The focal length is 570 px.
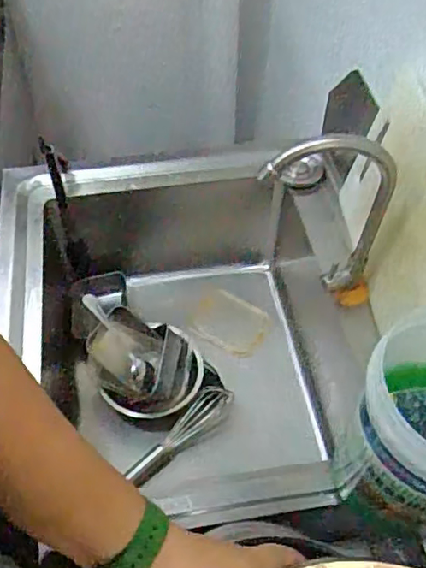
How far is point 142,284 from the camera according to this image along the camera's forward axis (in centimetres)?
108.9

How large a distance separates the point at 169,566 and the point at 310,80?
124.5cm

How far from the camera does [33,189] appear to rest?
919 millimetres

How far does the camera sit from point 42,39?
1.393 m

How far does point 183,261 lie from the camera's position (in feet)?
3.644

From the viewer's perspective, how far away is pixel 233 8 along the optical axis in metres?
1.366

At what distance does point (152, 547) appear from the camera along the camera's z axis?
386 mm

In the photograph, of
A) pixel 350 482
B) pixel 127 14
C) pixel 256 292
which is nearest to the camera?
pixel 350 482

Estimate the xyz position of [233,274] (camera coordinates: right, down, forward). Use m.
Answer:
(0.041, -0.019, 1.126)

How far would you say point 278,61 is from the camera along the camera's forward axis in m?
1.447

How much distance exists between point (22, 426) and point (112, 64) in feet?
4.235

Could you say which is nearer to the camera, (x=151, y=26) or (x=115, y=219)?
(x=115, y=219)

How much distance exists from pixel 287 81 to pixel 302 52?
0.132 meters

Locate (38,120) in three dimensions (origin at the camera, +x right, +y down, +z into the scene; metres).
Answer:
(-0.486, -0.457, 1.581)

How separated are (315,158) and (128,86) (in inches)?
31.06

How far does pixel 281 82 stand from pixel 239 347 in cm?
84.5

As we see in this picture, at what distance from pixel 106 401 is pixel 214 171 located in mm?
415

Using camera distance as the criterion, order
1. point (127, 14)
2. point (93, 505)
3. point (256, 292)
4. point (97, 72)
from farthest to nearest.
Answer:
point (97, 72) > point (127, 14) > point (256, 292) > point (93, 505)

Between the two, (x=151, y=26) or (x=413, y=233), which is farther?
(x=151, y=26)

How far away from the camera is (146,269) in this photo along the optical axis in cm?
111.6

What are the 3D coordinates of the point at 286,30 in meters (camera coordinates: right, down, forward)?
(0.173, -0.601, 1.357)

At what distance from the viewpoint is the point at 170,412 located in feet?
2.938
